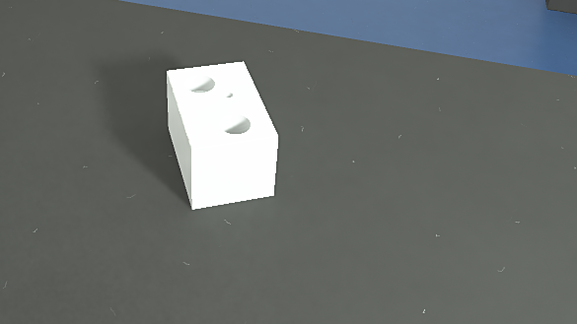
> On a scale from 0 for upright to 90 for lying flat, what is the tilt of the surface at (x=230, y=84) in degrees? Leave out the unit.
90
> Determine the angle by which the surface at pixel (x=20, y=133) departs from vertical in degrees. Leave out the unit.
90
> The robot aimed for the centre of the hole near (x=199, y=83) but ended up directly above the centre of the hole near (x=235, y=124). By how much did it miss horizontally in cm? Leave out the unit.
5
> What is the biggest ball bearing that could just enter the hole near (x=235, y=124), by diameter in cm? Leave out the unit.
2
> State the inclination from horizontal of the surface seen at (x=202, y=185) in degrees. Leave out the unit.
90
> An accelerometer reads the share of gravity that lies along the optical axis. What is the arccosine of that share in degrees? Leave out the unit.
48
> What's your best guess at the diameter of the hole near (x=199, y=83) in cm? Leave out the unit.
2
